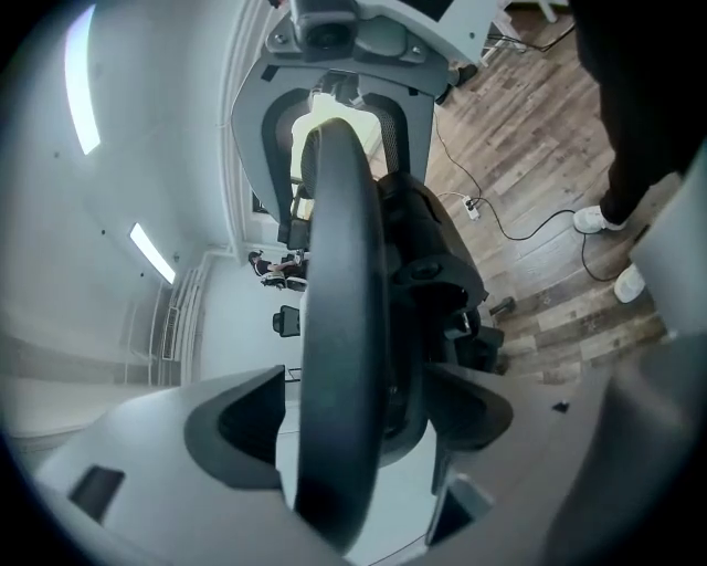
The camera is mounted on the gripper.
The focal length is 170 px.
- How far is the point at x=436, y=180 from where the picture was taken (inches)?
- 49 in.
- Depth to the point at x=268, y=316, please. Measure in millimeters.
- Close to 3387 mm.
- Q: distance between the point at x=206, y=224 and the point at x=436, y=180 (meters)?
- It comes to 4.02 m.
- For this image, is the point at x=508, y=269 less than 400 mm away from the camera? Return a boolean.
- False
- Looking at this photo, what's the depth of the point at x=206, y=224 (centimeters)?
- About 265 cm from the camera.
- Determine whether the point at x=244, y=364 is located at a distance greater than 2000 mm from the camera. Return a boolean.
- True
